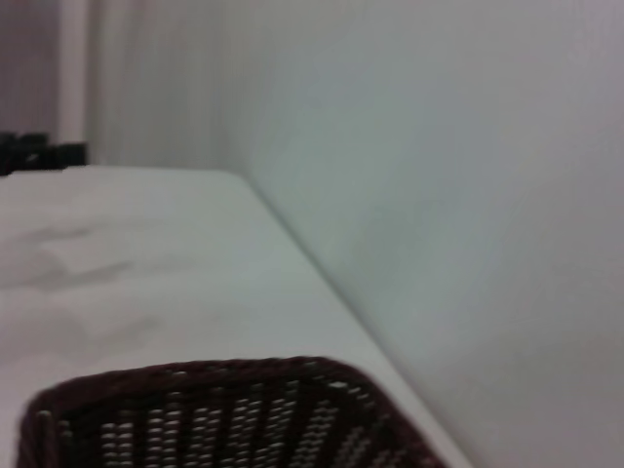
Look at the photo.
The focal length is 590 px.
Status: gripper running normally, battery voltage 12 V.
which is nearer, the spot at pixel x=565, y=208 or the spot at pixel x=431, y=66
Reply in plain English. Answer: The spot at pixel x=565, y=208 is in front.
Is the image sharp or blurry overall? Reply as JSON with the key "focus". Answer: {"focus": "blurry"}
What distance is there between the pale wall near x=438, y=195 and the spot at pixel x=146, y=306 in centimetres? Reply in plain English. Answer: Straight line: 33.6 cm.
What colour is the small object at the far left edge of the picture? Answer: It is black or very dark.
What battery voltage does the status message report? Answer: 12 V
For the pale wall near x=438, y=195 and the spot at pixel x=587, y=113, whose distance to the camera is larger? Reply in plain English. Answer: The pale wall near x=438, y=195 is the more distant one.
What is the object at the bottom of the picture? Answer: a woven basket
